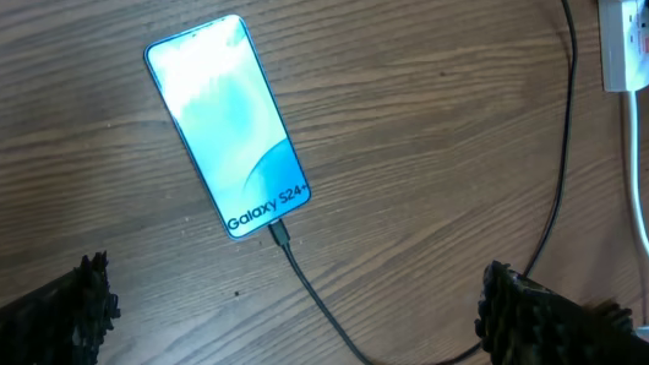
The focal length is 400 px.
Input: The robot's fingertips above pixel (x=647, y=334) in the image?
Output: yes
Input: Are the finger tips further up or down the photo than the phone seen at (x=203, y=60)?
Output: down
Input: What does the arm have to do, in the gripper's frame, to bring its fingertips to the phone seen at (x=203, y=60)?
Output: 6.8 centimeters to the left / 0.1 centimeters up / 21.3 centimeters forward
